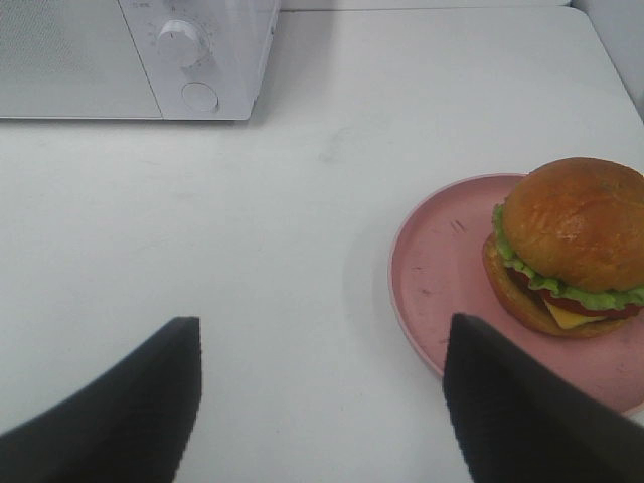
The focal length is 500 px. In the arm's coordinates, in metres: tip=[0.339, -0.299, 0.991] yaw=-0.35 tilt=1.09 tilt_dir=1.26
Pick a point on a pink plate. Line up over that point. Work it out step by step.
Pink plate: at (433, 273)
Going straight down, the gripper lands: below the image
Error right in the image ≈ 0.078 m
Error up in the image ≈ 0.177 m
Image right, in the arm's axes = (cos(yaw), sin(yaw)) = (cos(-0.35), sin(-0.35)) = (0.939, -0.343)
Image up, in the arm's axes = (-sin(yaw), cos(yaw)) = (0.343, 0.939)
Move = error right × image right + error up × image up = 0.078 × (0.939, -0.343) + 0.177 × (0.343, 0.939) = (0.134, 0.139) m
New position = tip + move = (0.339, -0.299) + (0.134, 0.139) = (0.473, -0.160) m
Distance to move = √(0.134² + 0.139²) = 0.193 m
Already lined up (within 0.02 m)? 0.193 ≥ 0.02, so no
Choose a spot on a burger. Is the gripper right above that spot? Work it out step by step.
Burger: at (574, 236)
Going straight down, the gripper lands: below the image
Error right in the image ≈ 0.147 m
Error up in the image ≈ 0.138 m
Image right, in the arm's axes = (cos(yaw), sin(yaw)) = (cos(-0.35), sin(-0.35)) = (0.939, -0.343)
Image up, in the arm's axes = (-sin(yaw), cos(yaw)) = (0.343, 0.939)
Move = error right × image right + error up × image up = 0.147 × (0.939, -0.343) + 0.138 × (0.343, 0.939) = (0.185, 0.079) m
New position = tip + move = (0.339, -0.299) + (0.185, 0.079) = (0.524, -0.220) m
Distance to move = √(0.185² + 0.079²) = 0.201 m
Lined up (within 0.02 m)? 0.201 ≥ 0.02, so no
